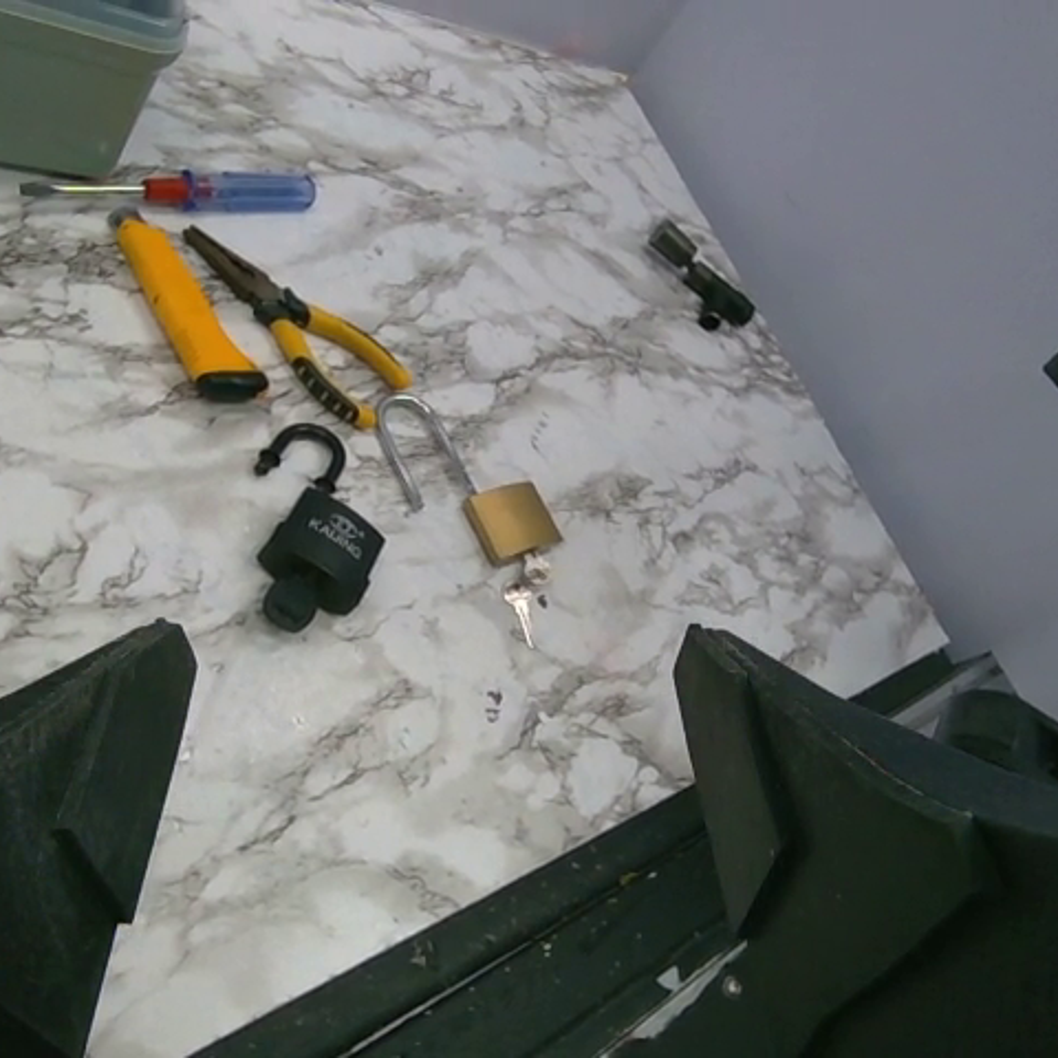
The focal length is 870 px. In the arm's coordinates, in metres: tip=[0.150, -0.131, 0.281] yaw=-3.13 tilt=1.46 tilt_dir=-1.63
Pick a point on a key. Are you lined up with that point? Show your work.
Key: pixel (516, 594)
Where the gripper would land if lowered straight down: (111, 898)
Error right in the image ~ 0.201 m
Error up in the image ~ 0.196 m
Image right, in the arm's axes = (cos(yaw), sin(yaw)) = (cos(-3.13), sin(-3.13)) = (-1.000, -0.012)
Image up, in the arm's axes = (-sin(yaw), cos(yaw)) = (0.012, -1.000)
Move = error right * image right + error up * image up = 0.201 * (-1.000, -0.012) + 0.196 * (0.012, -1.000) = (-0.199, -0.198) m
Target = tip + move = (0.150, -0.131) + (-0.199, -0.198) = (-0.049, -0.329) m
Distance to move = sqrt((-0.199)**2 + (-0.198)**2) = 0.281 m
Lined up (within 0.02 m)? 0.281 >= 0.02, so no
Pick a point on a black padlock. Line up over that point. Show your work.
Black padlock: pixel (320, 552)
Where the gripper would land if lowered straight down: (111, 898)
Error right in the image ~ 0.062 m
Error up in the image ~ 0.167 m
Image right, in the arm's axes = (cos(yaw), sin(yaw)) = (cos(-3.13), sin(-3.13)) = (-1.000, -0.012)
Image up, in the arm's axes = (-sin(yaw), cos(yaw)) = (0.012, -1.000)
Move = error right * image right + error up * image up = 0.062 * (-1.000, -0.012) + 0.167 * (0.012, -1.000) = (-0.060, -0.168) m
Target = tip + move = (0.150, -0.131) + (-0.060, -0.168) = (0.090, -0.299) m
Distance to move = sqrt((-0.060)**2 + (-0.168)**2) = 0.178 m
Lined up before moving (within 0.02 m)? 0.178 >= 0.02, so no
